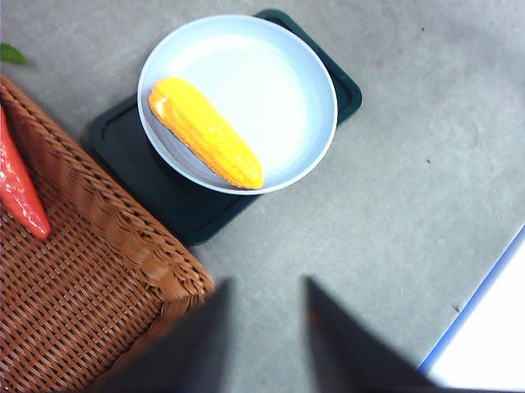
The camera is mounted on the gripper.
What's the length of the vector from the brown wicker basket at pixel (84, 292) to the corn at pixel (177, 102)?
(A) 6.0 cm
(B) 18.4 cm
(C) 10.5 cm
(B)
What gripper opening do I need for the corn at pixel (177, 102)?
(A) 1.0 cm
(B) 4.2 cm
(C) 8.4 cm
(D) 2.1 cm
(B)
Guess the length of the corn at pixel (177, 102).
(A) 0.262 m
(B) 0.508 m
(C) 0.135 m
(C)
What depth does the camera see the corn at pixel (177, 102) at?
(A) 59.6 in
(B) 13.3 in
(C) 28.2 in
(B)
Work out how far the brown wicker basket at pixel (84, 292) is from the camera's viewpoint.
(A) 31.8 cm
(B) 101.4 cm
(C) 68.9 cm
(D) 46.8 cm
(A)
